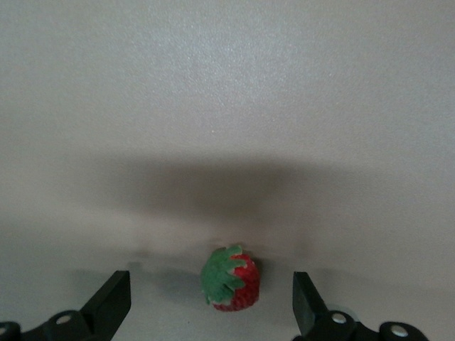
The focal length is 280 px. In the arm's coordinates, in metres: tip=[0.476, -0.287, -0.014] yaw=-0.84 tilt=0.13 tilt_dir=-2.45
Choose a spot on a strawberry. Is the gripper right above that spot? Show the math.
Strawberry: pixel (229, 275)
Going straight down, the gripper lands at: (212, 277)
Offset right in the picture ≈ 0.010 m
Offset up in the picture ≈ 0.019 m
Picture right, in the arm's axes = (cos(yaw), sin(yaw)) = (cos(-0.84), sin(-0.84)) = (0.667, -0.745)
Picture up, in the arm's axes = (-sin(yaw), cos(yaw)) = (0.745, 0.667)
Move = offset right × picture right + offset up × picture up = 0.010 × (0.667, -0.745) + 0.019 × (0.745, 0.667) = (0.021, 0.005) m
New position = tip + move = (0.476, -0.287) + (0.021, 0.005) = (0.497, -0.282) m
Length of the move = √(0.021² + 0.005²) = 0.022 m
Lined up (within 0.02 m)? 0.022 ≥ 0.02, so no
